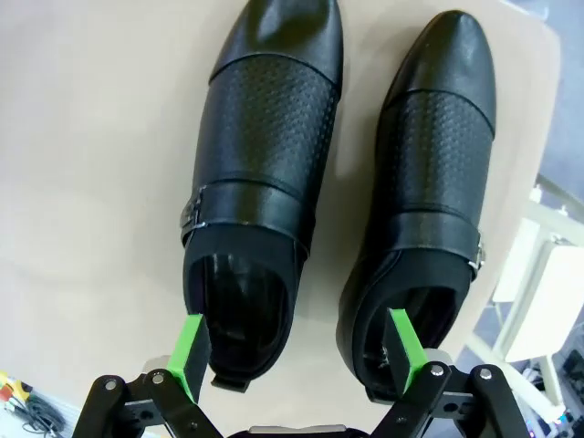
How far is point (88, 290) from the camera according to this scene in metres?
0.29

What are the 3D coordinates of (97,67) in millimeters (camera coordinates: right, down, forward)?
(-153, -125, 208)

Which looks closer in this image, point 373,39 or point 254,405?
point 373,39

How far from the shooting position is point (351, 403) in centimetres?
34.7

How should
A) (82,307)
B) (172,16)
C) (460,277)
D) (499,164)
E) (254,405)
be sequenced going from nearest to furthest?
1. (460,277)
2. (172,16)
3. (499,164)
4. (82,307)
5. (254,405)

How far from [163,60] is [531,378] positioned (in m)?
2.38

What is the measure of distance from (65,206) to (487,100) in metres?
0.35

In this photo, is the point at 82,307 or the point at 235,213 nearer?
the point at 235,213

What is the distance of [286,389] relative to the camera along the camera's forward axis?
33.7 centimetres

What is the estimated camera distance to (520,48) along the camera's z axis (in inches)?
7.49

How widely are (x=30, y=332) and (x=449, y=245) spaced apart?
0.49 m

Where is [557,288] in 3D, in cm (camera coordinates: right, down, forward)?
(56.9, 13.4, 53.5)

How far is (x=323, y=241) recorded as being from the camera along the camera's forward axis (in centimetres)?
26.3

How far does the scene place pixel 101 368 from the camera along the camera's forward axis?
0.34 metres

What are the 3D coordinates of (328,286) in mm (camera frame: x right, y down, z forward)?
(32, 51, 280)

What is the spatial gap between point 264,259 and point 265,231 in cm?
1.5

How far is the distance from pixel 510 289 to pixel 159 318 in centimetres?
93.7

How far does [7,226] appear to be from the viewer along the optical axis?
269mm

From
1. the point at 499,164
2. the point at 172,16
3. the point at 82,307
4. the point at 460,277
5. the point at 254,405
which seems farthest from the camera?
the point at 254,405

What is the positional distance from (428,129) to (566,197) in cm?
96.3

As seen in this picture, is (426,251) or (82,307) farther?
(82,307)

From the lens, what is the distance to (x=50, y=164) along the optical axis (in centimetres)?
24.1

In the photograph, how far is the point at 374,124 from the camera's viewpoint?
0.23 meters
